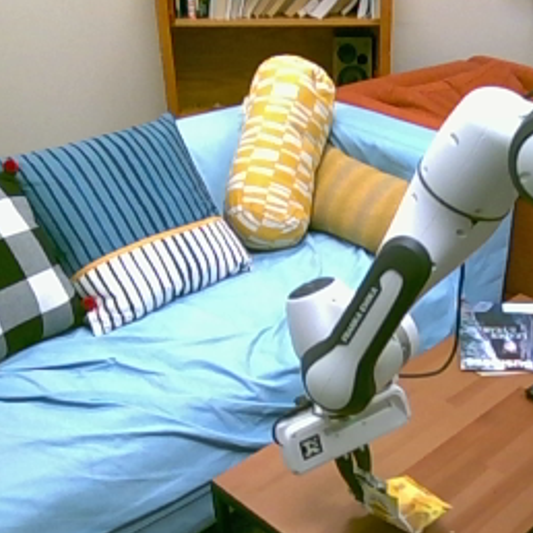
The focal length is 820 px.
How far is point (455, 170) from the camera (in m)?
0.847
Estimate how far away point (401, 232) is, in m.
0.894
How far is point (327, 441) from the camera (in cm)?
115.7
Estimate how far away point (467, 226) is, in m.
0.882
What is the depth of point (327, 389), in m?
0.984
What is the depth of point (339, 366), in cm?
96.7
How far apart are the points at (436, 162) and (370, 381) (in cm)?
26.3
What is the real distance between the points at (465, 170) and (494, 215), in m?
0.063
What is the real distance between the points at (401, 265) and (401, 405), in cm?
34.8
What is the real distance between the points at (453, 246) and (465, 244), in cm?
1.6
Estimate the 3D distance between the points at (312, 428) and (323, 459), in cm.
5.3
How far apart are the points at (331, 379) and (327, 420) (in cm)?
18.0
